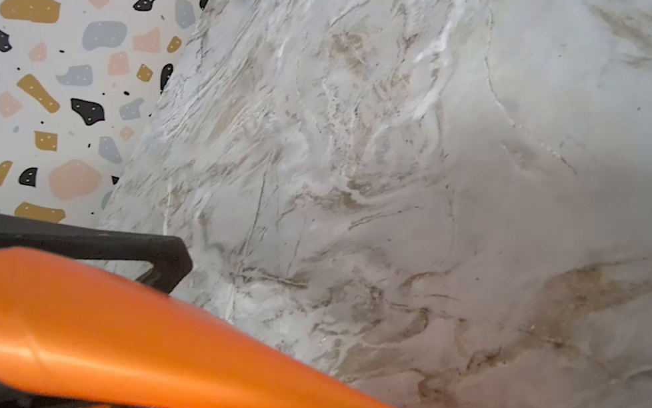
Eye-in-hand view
(1) Depth reading at pixel 333,107? Answer in a sentence.
Solution: The camera is 0.36 metres from pixel 333,107.
(2) How far from pixel 213,7 is pixel 612,96? Tell me briefly.
Solution: Roughly 0.56 metres in a straight line.
(3) Between pixel 314,199 and pixel 518,29, what's closest to the camera? Answer in a sentence.
Solution: Pixel 518,29 is the nearer one.
(4) Please give distance of pixel 333,107 from pixel 175,47. Tell me briefly.
Solution: Approximately 0.45 metres.
(5) Identify whichever of pixel 175,47 and pixel 612,96 lies farther from the camera. Answer in a sentence.
Solution: The farther one is pixel 175,47.
(6) Which object, pixel 231,217 or pixel 213,7, has more distance to the camera? Answer in a sentence.
Solution: Pixel 213,7 is farther.
(7) Please compute the straight-line distance between pixel 314,199 and pixel 231,217. Tell me briefly.
Solution: 0.10 metres or so.
